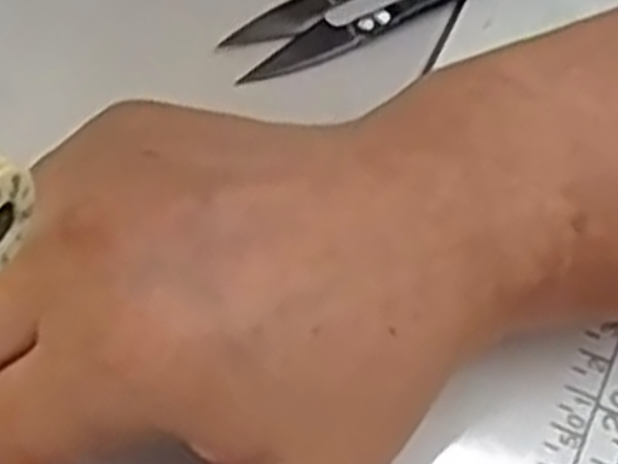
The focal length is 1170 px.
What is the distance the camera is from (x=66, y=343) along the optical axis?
0.225 meters

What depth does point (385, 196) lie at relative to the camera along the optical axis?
248 millimetres

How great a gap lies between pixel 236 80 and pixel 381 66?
4.1cm

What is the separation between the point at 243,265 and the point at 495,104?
0.068m

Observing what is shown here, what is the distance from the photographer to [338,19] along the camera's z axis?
33.0cm

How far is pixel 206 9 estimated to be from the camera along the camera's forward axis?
0.339 metres

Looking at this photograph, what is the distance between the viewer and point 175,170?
24.8 cm

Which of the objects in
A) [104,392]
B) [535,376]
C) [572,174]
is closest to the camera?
[104,392]

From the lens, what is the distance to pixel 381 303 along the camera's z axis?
0.787 feet

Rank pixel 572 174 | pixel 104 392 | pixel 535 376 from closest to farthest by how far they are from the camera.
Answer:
pixel 104 392
pixel 572 174
pixel 535 376

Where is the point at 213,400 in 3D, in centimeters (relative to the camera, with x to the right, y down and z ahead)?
(-1.8, 3.2, 23.0)

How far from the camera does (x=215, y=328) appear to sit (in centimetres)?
22.7

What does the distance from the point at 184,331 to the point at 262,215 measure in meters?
0.031

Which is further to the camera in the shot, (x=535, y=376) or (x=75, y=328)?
(x=535, y=376)

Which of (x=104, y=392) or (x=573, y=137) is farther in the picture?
(x=573, y=137)

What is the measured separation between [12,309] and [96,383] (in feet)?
0.084

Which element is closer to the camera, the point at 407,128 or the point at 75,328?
the point at 75,328

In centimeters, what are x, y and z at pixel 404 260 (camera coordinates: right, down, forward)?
(2.0, 0.6, 24.2)

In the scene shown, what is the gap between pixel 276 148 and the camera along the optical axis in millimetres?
257

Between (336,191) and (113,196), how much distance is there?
47mm

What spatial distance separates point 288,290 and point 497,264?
0.152 ft

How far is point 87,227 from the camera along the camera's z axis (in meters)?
0.232

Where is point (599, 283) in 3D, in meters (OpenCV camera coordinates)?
(0.063, 0.011, 0.253)
